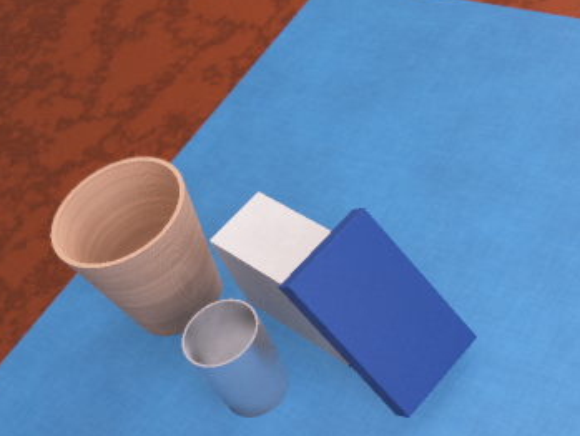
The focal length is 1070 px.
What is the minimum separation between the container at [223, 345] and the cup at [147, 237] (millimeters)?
Approx. 39 millimetres

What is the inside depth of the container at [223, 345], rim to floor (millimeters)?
Approx. 52 millimetres

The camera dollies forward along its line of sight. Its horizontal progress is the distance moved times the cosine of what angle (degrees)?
Approx. 44 degrees

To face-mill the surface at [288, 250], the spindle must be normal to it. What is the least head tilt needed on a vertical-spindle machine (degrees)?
Approx. 0 degrees

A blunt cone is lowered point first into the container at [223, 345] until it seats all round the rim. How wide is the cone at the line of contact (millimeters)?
Approx. 43 millimetres

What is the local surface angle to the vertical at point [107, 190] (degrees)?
Approx. 9 degrees

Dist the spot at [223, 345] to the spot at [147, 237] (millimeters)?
Approx. 111 millimetres

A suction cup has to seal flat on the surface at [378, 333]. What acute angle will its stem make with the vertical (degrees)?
Approx. 54 degrees

